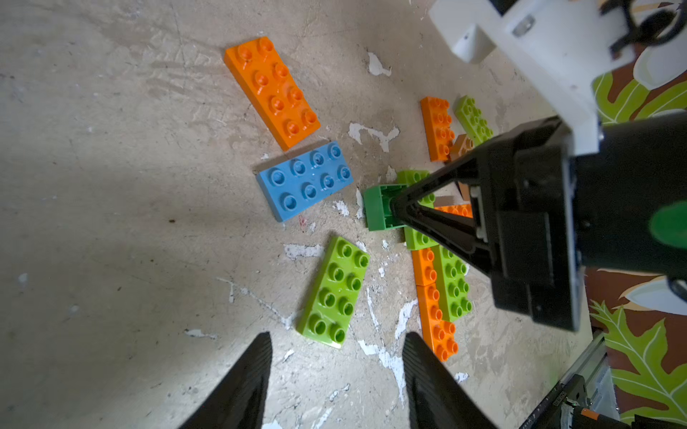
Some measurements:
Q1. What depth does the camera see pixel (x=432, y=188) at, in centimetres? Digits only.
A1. 14.2

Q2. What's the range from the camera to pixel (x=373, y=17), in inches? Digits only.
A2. 9.1

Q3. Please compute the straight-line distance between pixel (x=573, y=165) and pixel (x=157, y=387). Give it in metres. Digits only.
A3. 0.194

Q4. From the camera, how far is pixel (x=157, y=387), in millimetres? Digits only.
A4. 114

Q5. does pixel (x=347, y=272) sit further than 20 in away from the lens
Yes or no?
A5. no

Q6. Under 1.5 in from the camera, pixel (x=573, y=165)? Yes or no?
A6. no

